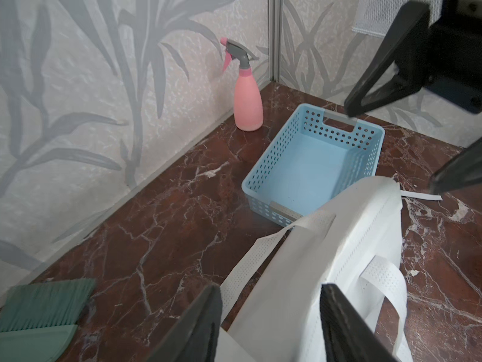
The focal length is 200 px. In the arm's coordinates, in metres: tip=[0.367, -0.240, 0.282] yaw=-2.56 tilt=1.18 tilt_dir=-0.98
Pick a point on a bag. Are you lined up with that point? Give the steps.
Bag: at (342, 245)
Spot straight below the gripper: (273, 342)
Error right in the image: about 0.055 m
Error up in the image: about 0.042 m
Image right, in the arm's axes = (cos(yaw), sin(yaw)) = (cos(-2.56), sin(-2.56)) = (-0.836, -0.549)
Image up, in the arm's axes = (-sin(yaw), cos(yaw)) = (0.549, -0.836)
Move = error right * image right + error up * image up = 0.055 * (-0.836, -0.549) + 0.042 * (0.549, -0.836) = (-0.023, -0.065) m
Target = tip + move = (0.367, -0.240) + (-0.023, -0.065) = (0.344, -0.305) m
Distance to move = sqrt((-0.023)^2 + (-0.065)^2) = 0.069 m
Lined up (within 0.02 m)? 0.069 >= 0.02, so no
